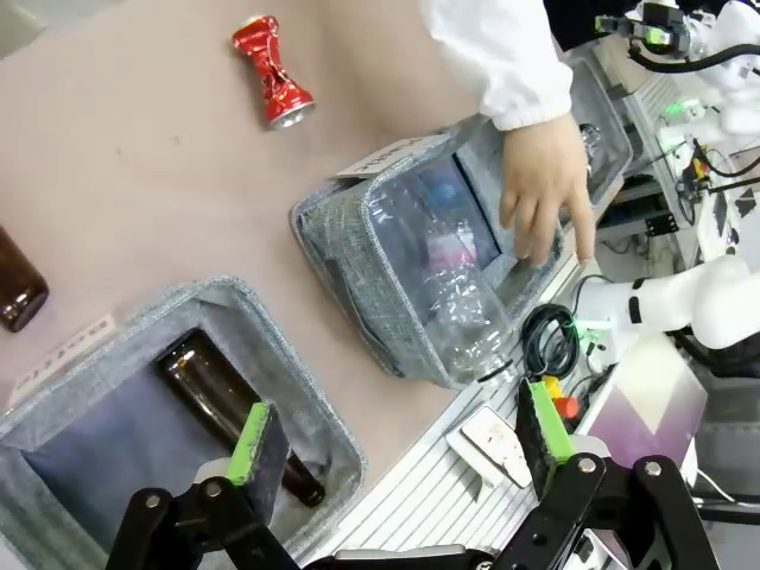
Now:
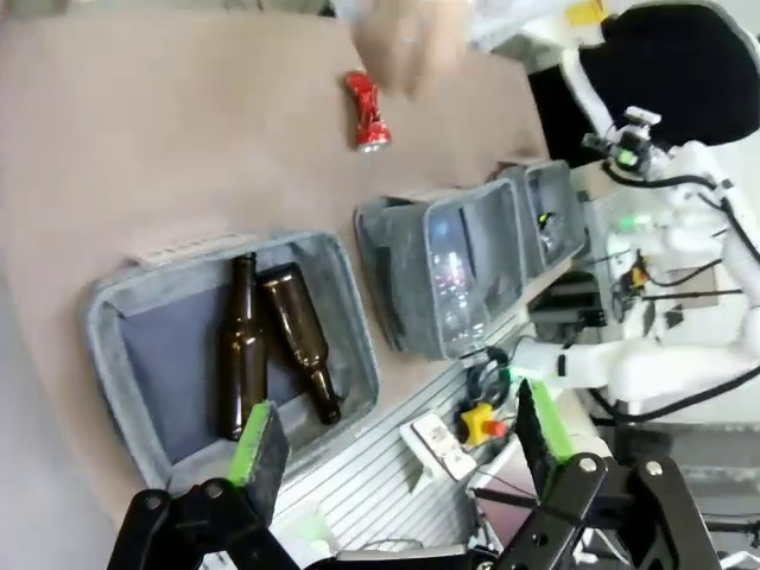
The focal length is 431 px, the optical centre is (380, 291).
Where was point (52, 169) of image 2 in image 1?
out of view
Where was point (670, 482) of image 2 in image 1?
on the gripper
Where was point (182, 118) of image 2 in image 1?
out of view
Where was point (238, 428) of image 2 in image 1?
hidden
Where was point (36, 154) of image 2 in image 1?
out of view
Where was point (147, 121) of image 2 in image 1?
out of view
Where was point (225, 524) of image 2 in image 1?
on the gripper
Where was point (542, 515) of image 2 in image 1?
on the gripper
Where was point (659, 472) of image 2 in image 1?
on the gripper
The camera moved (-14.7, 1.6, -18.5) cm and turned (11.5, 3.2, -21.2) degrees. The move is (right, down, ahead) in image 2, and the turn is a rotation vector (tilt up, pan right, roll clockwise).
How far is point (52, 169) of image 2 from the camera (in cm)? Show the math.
In image 1: out of view, so can't triangulate
Depth by eye ≈ 31.8 cm
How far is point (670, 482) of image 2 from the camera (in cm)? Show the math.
In image 1: it moves with the camera, so can't triangulate
Depth by eye ≈ 7.9 cm
